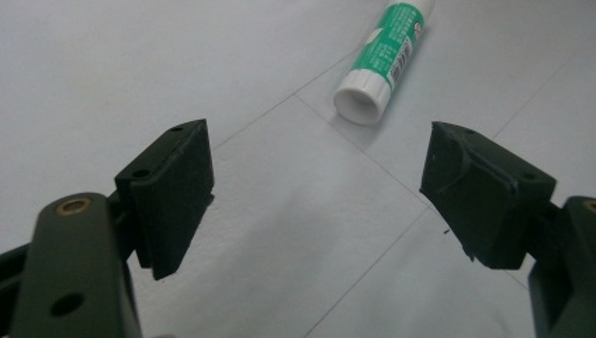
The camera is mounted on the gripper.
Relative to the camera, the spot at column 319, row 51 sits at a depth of 188 millimeters.
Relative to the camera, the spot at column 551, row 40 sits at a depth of 186 millimeters.
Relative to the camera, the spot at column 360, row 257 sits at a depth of 128 millimeters.
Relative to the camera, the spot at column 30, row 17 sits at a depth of 213 millimeters.
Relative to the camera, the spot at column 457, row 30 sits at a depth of 193 millimeters.
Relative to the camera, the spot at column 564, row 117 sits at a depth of 158 millimeters.
